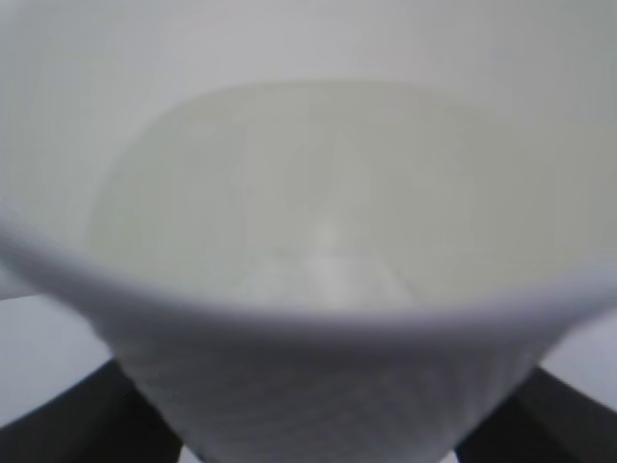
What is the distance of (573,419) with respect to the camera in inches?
2.72

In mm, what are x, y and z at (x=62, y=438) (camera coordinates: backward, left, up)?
(-65, 33, -30)

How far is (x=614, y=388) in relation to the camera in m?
0.249

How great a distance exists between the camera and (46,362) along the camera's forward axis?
258 mm

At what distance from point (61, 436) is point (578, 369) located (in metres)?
0.267

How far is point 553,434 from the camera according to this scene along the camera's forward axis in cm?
6.6

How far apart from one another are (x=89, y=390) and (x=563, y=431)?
7.1 cm

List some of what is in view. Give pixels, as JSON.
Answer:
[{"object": "cup", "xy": [318, 376]}]

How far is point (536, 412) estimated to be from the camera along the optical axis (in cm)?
7.1

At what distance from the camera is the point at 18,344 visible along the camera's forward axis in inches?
10.47

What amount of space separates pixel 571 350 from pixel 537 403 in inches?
8.97

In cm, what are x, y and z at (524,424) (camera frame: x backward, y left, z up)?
(-7.3, -3.3, -3.2)

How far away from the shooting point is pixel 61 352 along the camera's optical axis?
0.861 feet

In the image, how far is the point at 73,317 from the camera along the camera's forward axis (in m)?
0.281

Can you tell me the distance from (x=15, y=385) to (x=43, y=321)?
0.041 metres
